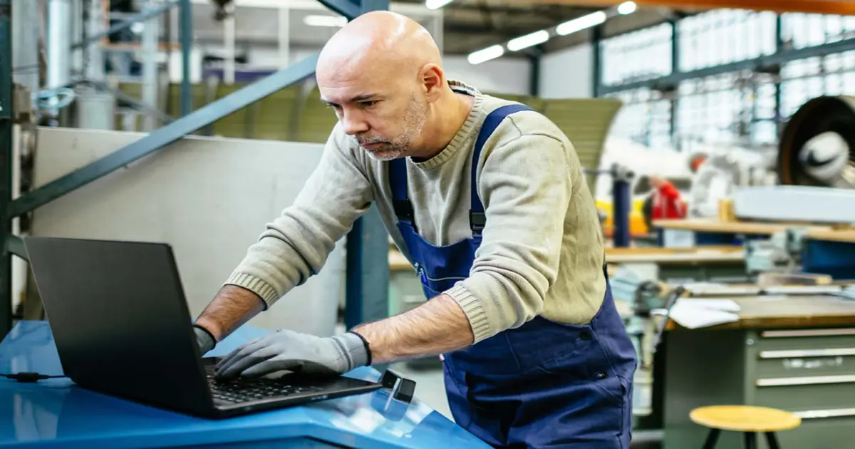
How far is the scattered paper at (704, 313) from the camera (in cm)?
267.2
